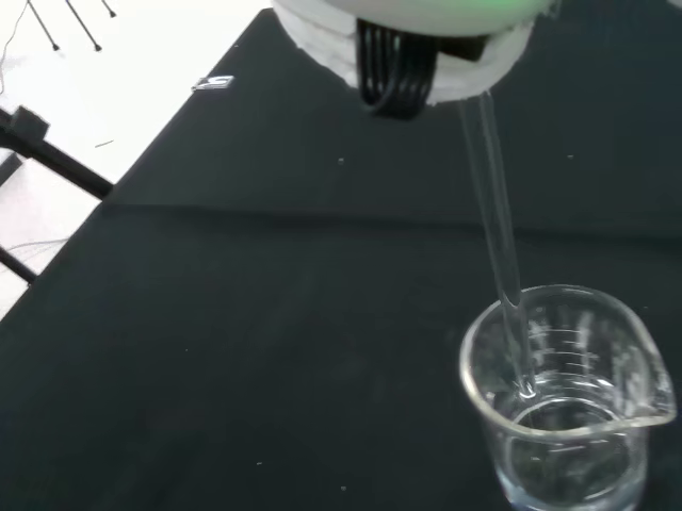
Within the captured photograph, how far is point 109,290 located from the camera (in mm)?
503

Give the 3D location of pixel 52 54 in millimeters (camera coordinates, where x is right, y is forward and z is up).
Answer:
(-1329, 2998, 924)

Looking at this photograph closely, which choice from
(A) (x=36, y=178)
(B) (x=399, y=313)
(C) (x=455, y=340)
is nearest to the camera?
(C) (x=455, y=340)

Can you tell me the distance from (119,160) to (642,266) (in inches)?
79.50

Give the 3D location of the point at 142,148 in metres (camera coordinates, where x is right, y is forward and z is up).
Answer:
(-0.661, 2.145, 0.356)

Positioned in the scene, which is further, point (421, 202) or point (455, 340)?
point (421, 202)

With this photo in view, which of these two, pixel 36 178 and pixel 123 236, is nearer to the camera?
pixel 123 236

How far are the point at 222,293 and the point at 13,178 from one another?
2252mm

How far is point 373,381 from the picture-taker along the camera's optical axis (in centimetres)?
37.3

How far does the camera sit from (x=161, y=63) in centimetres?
256.5

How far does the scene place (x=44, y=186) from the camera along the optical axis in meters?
2.279

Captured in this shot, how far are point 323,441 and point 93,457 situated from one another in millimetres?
148

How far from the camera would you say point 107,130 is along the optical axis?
2.322 meters

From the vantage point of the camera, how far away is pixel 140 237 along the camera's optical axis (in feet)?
1.765

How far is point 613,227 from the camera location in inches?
15.64

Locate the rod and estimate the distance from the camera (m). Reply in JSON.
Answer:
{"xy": [496, 227], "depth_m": 0.418}

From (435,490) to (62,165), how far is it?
1.528 ft

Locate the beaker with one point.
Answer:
(563,396)

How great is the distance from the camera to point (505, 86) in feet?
1.729
